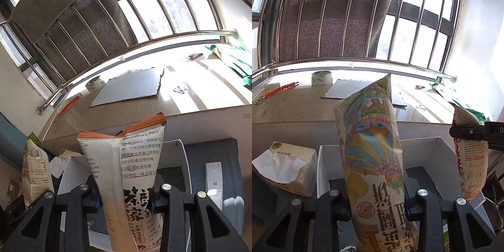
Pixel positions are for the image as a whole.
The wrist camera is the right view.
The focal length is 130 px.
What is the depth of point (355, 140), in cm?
8.2
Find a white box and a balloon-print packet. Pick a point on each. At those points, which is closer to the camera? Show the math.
White box: pixel (443, 151), depth ~ 30.6 cm
Balloon-print packet: pixel (373, 157), depth ~ 7.7 cm
Compare the depths: 7.7 < 30.6
Answer: balloon-print packet
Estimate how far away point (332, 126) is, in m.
0.300
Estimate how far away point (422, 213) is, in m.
0.064
